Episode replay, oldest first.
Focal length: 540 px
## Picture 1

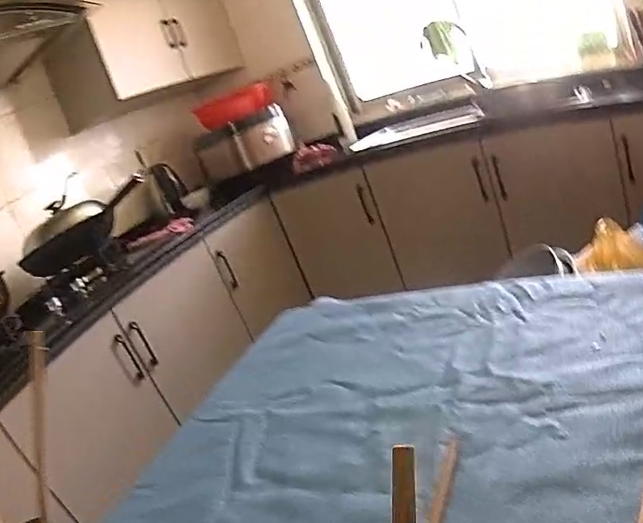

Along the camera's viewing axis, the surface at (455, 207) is 1.56 m out.
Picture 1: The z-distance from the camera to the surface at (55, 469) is 0.98 m.
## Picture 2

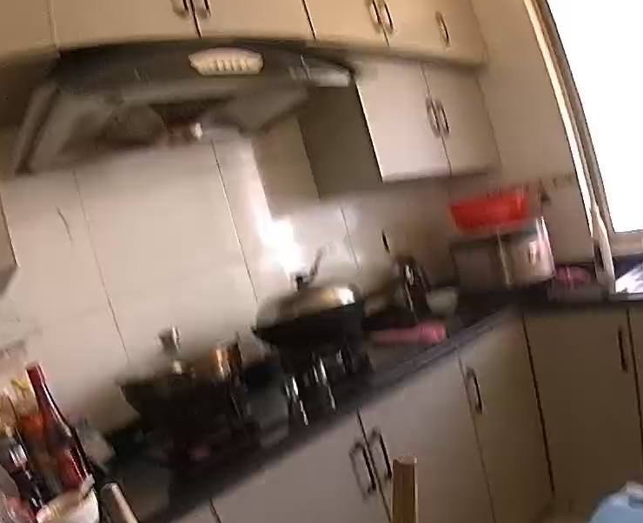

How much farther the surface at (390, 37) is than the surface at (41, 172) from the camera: 0.39 m.
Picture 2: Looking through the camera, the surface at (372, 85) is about 1.71 m away.
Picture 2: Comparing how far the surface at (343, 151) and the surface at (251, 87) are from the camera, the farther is the surface at (343, 151).
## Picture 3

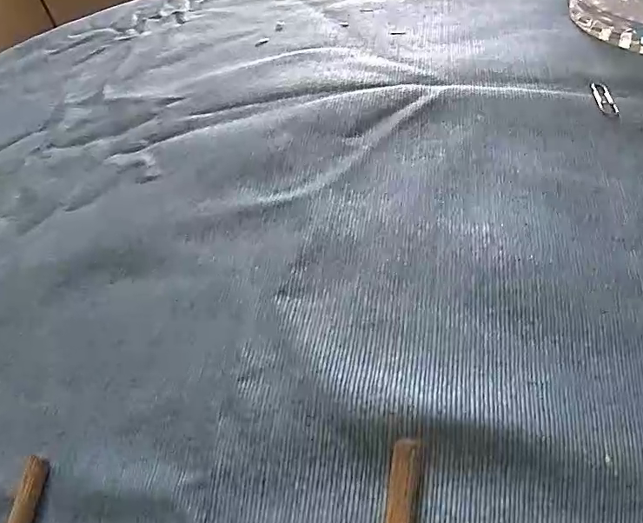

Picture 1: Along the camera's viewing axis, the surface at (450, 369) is 0.47 m out.
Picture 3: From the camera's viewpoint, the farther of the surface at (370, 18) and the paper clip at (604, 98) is the surface at (370, 18).
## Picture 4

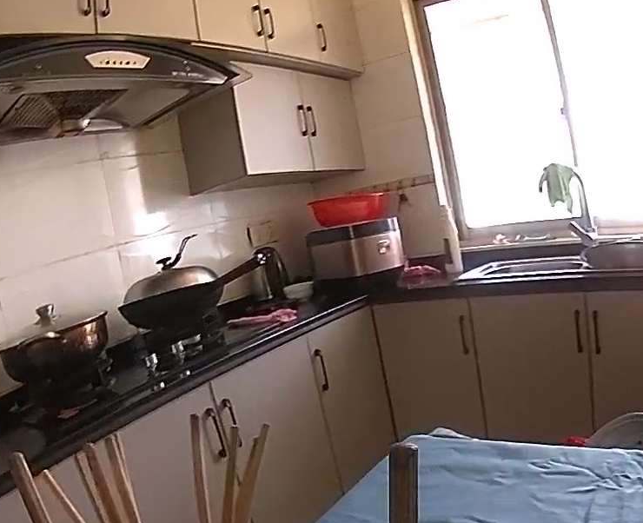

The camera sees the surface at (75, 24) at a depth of 1.21 m.
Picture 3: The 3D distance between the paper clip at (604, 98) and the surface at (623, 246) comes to 0.09 m.
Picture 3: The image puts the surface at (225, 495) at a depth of 0.13 m.
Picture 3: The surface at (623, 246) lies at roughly 0.16 m from the camera.
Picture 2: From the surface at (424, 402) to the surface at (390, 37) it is 1.19 m.
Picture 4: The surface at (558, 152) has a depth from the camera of 2.01 m.
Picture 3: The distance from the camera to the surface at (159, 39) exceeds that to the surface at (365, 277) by 0.17 m.
